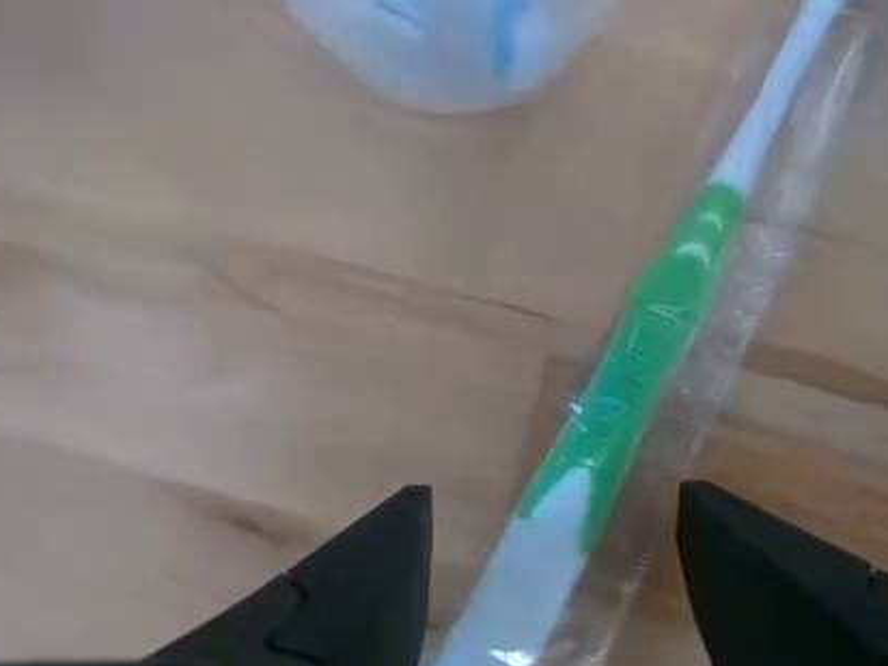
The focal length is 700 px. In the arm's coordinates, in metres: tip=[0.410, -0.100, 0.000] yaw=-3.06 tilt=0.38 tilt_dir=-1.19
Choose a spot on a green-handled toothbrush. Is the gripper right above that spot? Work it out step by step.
Green-handled toothbrush: pixel (647, 378)
Going straight down, the gripper lands at: (569, 504)
Error right in the picture ~ 0.013 m
Error up in the picture ~ 0.020 m
Picture right, in the arm's axes = (cos(yaw), sin(yaw)) = (cos(-3.06), sin(-3.06)) = (-0.997, -0.082)
Picture up, in the arm's axes = (-sin(yaw), cos(yaw)) = (0.082, -0.997)
Move = error right * picture right + error up * picture up = 0.013 * (-0.997, -0.082) + 0.020 * (0.082, -0.997) = (-0.011, -0.021) m
New position = tip + move = (0.410, -0.100) + (-0.011, -0.021) = (0.399, -0.121) m
Length of the move = sqrt((-0.011)**2 + (-0.021)**2) = 0.024 m
Lined up (within 0.02 m)? 0.024 >= 0.02, so no
